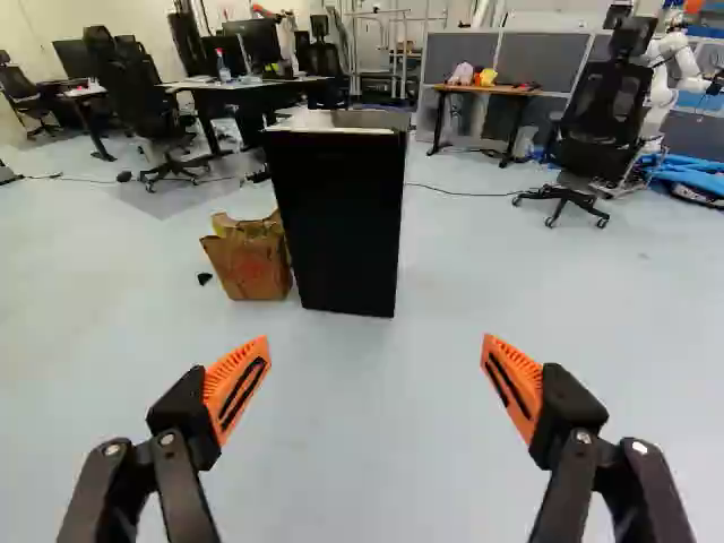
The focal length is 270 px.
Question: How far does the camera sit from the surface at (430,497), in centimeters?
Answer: about 75.8 centimeters

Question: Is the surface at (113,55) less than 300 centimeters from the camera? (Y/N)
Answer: Y

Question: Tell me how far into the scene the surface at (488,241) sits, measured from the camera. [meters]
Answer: about 1.755 meters

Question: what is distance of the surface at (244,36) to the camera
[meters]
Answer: about 2.187 meters

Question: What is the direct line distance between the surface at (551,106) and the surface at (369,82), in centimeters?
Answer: about 391.7 centimeters

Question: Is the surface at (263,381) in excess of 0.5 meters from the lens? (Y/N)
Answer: Y

